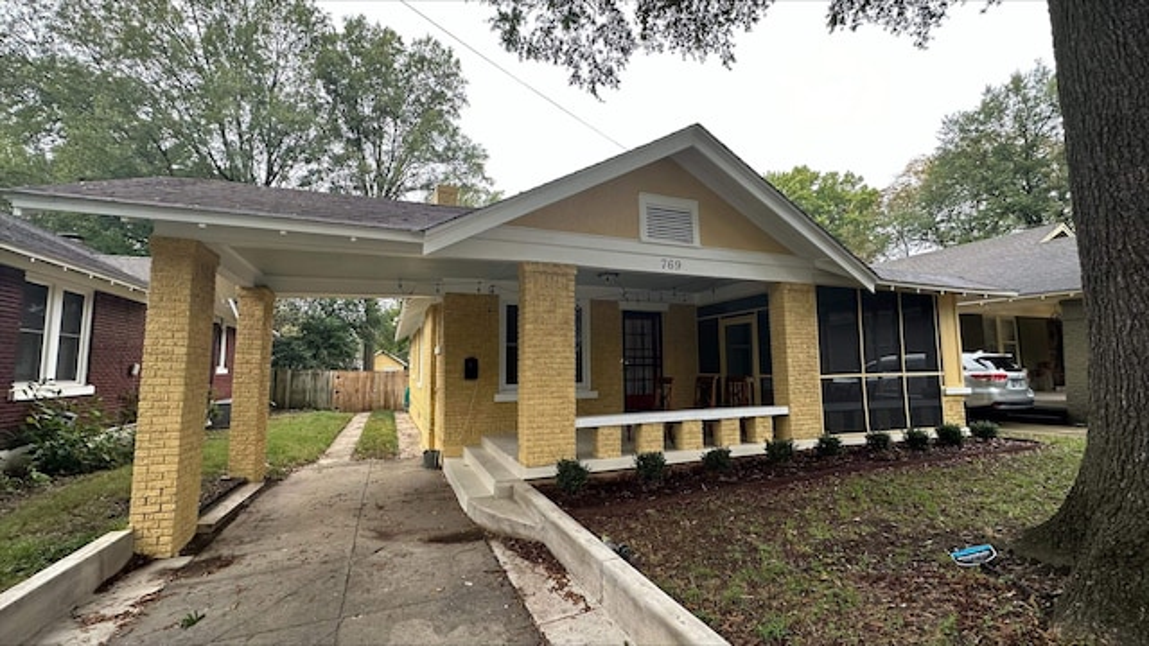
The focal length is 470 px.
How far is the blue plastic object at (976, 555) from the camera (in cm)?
359.0
